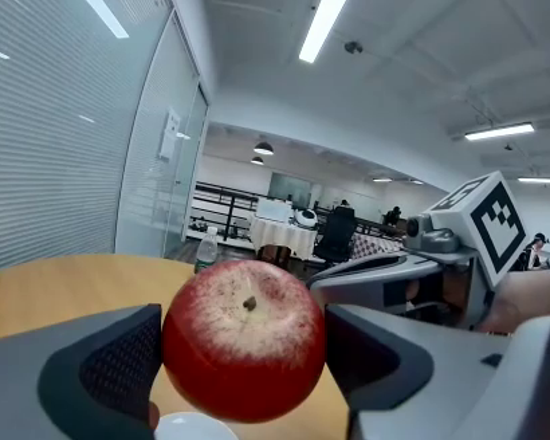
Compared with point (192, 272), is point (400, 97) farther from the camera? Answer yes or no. Yes.
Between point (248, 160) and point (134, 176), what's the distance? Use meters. 3.48
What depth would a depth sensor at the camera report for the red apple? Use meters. 0.06
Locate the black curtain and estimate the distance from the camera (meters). No black curtain in view.
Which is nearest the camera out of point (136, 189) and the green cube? No green cube in view.
